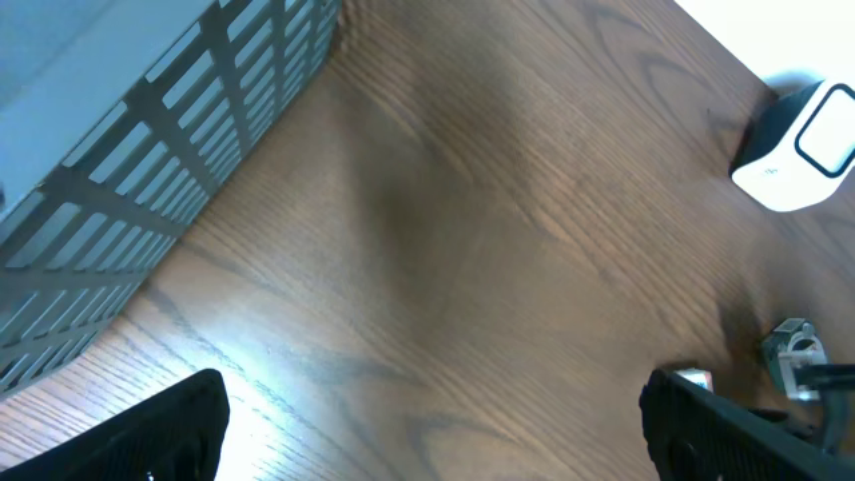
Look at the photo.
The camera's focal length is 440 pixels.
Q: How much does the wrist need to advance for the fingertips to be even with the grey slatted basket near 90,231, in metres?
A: 0.095 m in the pointing direction.
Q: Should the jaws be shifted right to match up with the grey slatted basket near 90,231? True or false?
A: false
